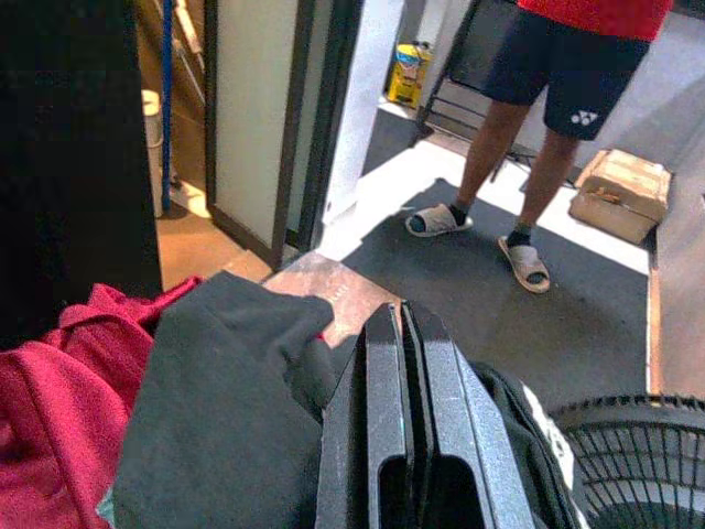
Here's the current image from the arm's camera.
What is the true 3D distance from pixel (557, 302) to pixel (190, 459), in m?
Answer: approx 1.231 meters
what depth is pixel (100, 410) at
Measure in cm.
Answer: The depth is 19.4 centimeters.
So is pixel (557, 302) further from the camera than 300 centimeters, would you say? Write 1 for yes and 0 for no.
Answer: 0
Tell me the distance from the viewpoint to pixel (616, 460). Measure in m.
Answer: The camera is 0.354 meters from pixel (616, 460).
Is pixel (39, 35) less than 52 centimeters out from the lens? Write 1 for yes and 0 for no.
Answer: 1
